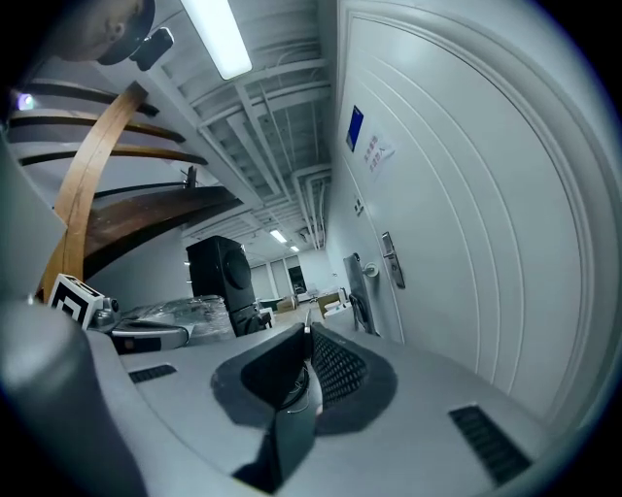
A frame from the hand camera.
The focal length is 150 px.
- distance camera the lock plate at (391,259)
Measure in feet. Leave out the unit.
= 2.7
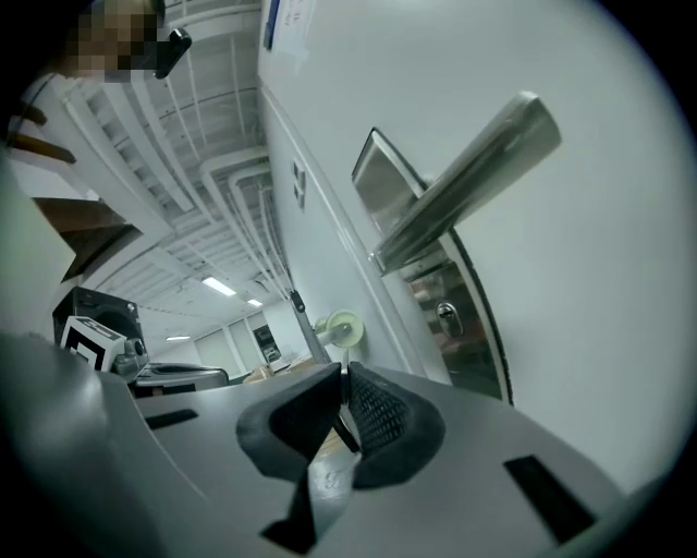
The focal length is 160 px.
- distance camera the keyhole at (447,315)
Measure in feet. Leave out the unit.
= 0.5
